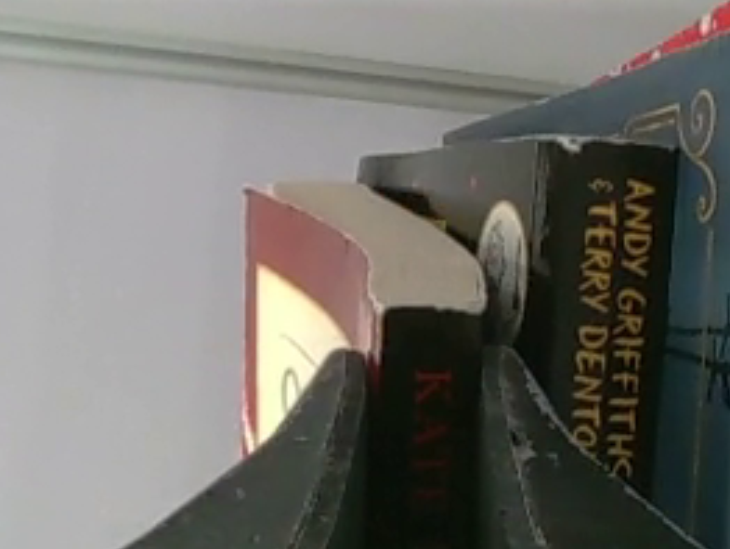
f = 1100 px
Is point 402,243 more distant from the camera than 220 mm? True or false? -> False.
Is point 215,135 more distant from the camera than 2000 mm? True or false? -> False.
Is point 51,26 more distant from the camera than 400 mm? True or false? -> True.
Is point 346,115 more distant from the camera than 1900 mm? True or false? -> False.
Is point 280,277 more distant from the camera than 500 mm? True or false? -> False.
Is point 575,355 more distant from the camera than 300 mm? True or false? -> False.
